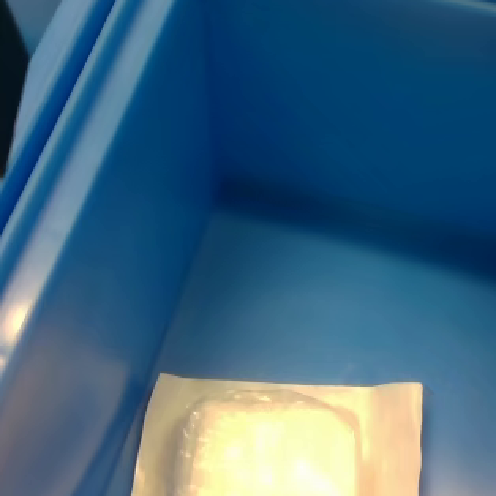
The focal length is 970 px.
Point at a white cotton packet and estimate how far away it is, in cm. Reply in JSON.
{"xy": [264, 465], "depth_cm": 29.7}
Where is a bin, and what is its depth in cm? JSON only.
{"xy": [348, 157], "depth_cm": 31.6}
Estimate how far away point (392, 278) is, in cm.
34.1
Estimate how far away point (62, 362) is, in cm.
22.4
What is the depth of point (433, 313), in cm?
33.5
